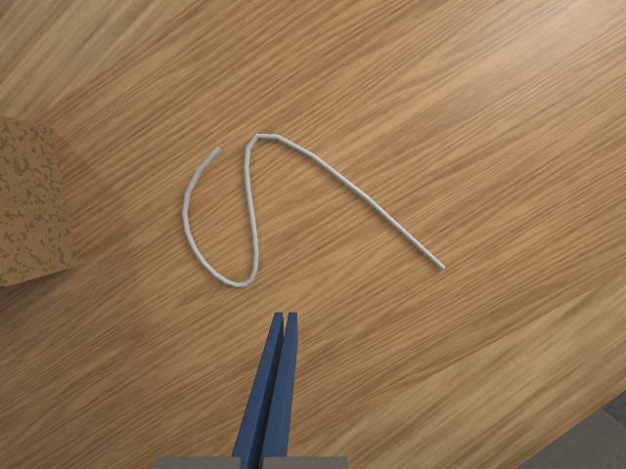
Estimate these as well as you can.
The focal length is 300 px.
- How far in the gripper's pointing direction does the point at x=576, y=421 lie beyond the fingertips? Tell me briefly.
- The point at x=576, y=421: 10.4 cm.
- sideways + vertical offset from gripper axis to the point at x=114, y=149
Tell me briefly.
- Roughly 13.0 cm to the left and 7.1 cm up.
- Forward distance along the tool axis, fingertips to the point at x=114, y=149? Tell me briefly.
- Around 11.9 cm to go.
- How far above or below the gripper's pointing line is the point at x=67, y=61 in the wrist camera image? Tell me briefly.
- A correction of 13.0 cm up.
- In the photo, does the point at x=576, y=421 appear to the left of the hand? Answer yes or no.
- No.
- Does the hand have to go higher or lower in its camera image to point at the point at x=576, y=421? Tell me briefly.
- In the picture, down.
